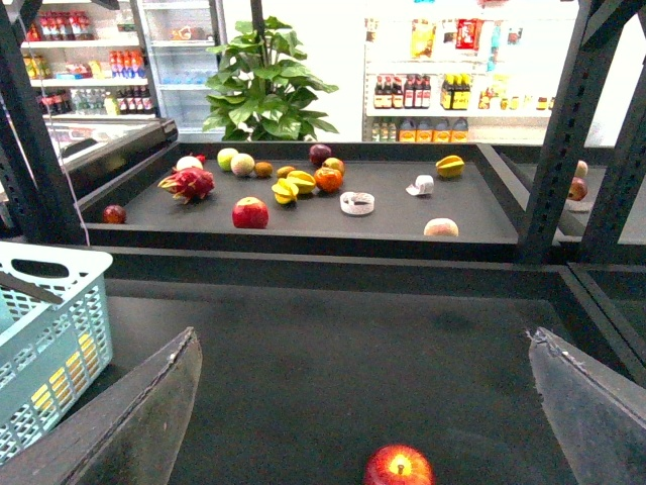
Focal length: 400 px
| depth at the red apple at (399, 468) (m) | 0.442 |
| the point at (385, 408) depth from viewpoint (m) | 0.582 |
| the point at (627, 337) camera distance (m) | 0.608 |
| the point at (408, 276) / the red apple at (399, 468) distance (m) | 0.404 |
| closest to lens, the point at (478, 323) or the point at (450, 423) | point at (450, 423) |
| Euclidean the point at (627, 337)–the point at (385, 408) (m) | 0.387 |
